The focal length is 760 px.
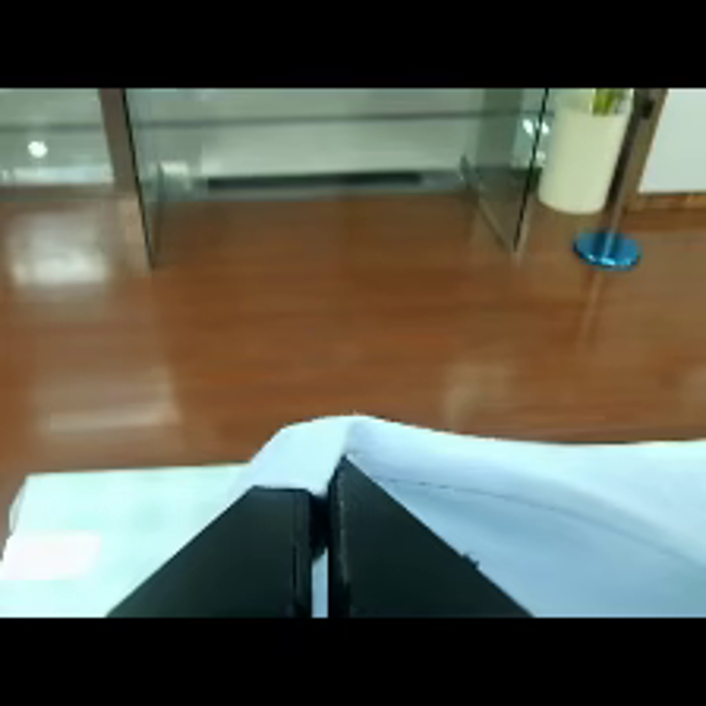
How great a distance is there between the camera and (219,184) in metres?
1.014

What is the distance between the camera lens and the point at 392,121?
1011 mm

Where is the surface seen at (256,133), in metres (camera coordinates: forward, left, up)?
(0.988, 0.094, 0.302)

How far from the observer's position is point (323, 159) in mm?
1027

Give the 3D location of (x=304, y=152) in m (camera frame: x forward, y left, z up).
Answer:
(1.016, 0.033, 0.285)

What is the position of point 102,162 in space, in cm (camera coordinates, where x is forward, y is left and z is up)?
(96.7, 28.9, 26.0)

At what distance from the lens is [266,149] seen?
100.3 cm

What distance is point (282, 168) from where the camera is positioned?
1.024m

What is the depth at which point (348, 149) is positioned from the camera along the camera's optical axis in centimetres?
102.5

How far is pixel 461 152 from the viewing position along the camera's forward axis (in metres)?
1.057

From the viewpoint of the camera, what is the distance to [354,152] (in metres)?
1.029

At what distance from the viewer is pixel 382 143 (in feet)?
3.373
